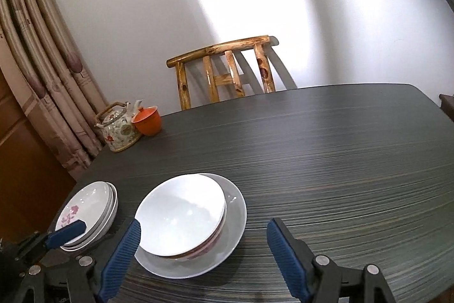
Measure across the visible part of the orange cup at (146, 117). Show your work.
Real size ≈ 8.2 cm
Endpoints: (146, 107), (146, 135)
Size in the image = 135 − 107 = 28 px
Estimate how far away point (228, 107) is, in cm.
54.9
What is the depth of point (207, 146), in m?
0.437
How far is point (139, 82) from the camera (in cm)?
83.9
